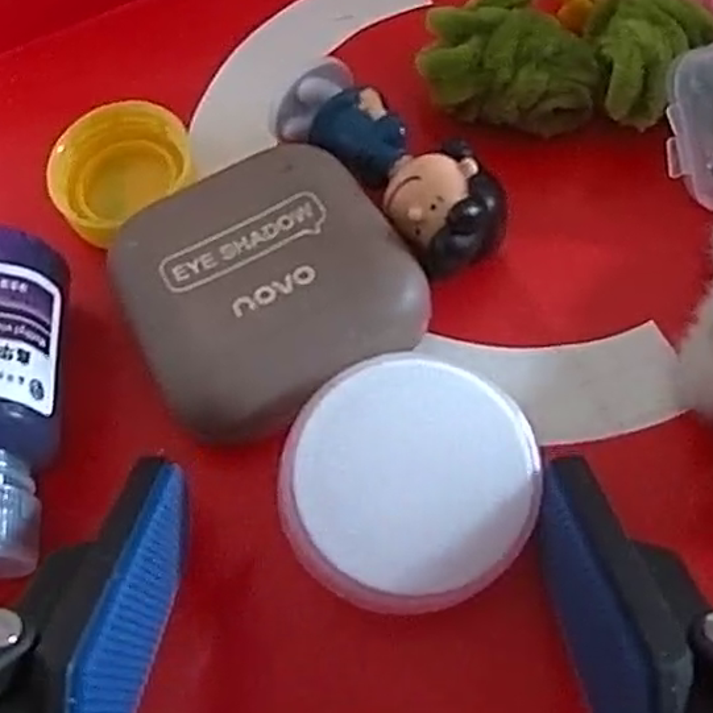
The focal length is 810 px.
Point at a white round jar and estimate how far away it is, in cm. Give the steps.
Pixel: (406, 497)
Edge pixels: (286, 439), (532, 534)
Size in pixels = √((532 - 286)² + (534 - 439)²) = 264 px
Actual size ≈ 3.8 cm
Distance = focal length · actual size / size in pixels = 810 · 3.8 / 264 = 11.7 cm
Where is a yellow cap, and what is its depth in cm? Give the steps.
Pixel: (119, 169)
Edge pixels: (56, 210), (176, 117)
Size in pixels = √((176 - 56)² + (210 - 117)²) = 152 px
Actual size ≈ 3.1 cm
Distance = focal length · actual size / size in pixels = 810 · 3.1 / 152 = 16.5 cm
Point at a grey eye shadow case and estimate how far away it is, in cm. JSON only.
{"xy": [265, 306], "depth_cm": 12.9}
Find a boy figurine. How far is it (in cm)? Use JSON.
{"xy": [411, 174], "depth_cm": 14.2}
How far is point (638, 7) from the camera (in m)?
0.161
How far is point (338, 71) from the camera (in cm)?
15.9
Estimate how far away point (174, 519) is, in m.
0.113
